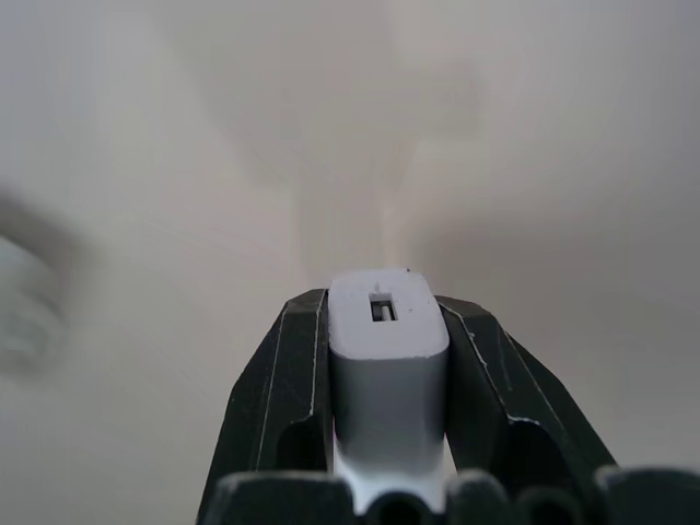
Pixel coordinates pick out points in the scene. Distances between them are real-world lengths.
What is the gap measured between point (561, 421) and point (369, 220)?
0.096m

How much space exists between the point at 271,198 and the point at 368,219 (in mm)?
34

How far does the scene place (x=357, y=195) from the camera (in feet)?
0.475

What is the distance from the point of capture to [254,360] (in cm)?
6.9

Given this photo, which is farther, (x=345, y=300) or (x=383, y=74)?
(x=383, y=74)

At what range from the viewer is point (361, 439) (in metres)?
0.079

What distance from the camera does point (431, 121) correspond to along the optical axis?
0.137 metres

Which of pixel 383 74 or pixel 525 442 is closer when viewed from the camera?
pixel 525 442

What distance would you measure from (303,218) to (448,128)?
56mm

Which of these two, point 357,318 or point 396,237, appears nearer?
point 357,318

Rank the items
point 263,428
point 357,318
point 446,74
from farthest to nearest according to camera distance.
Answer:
point 446,74 > point 357,318 > point 263,428

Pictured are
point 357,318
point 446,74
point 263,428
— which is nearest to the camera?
point 263,428

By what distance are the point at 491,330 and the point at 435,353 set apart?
0.011 m

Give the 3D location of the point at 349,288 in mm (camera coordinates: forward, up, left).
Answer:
(90, -6, -1)

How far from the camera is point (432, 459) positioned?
0.084 metres

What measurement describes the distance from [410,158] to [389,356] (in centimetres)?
8.5

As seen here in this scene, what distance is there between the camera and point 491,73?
131 mm

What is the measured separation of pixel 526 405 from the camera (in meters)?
0.062

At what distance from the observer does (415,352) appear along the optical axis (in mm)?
73

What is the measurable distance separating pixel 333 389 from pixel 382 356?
0.012 m

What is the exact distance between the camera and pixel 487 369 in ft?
0.217

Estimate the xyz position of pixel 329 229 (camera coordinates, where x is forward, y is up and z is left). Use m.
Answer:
(0.149, 0.011, 0.005)

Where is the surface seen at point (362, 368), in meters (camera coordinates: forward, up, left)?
(0.073, -0.018, -0.003)
